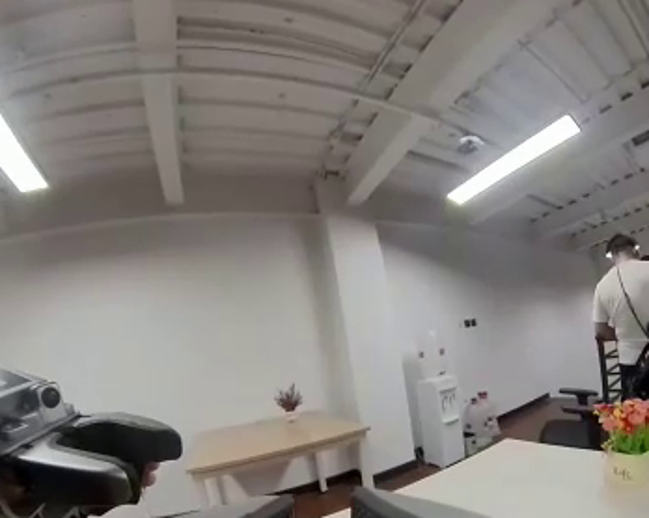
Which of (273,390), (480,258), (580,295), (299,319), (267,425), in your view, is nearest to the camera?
(267,425)

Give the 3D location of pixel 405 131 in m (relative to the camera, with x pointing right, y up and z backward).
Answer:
(0.553, 0.911, -1.965)

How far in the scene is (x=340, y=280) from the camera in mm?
2520

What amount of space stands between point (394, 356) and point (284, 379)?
3.436 ft

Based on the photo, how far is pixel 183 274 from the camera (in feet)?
7.27

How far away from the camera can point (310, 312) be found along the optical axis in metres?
2.48

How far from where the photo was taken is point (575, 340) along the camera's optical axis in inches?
158.84

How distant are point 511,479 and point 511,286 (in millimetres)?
3916

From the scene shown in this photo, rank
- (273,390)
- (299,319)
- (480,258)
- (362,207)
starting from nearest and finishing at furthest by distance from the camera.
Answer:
1. (273,390)
2. (299,319)
3. (362,207)
4. (480,258)

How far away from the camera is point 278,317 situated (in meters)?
2.36

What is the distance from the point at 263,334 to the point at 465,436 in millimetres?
2276

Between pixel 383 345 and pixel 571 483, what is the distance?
2077mm

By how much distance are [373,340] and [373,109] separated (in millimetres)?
1930

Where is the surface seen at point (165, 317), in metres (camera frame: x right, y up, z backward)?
(-1.273, -0.412, -2.040)

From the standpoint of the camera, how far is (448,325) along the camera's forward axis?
302.7 centimetres

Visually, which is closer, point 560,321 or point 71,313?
point 71,313

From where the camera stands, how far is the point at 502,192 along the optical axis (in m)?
3.15

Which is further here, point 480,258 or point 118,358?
point 480,258

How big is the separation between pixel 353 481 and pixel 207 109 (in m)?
3.21

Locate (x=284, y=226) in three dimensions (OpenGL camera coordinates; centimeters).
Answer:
(-37.2, 31.0, -269.1)

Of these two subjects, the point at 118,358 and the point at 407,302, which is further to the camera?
the point at 407,302

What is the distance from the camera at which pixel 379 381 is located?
7.625 feet

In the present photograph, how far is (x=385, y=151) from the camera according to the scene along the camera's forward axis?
217.1 cm
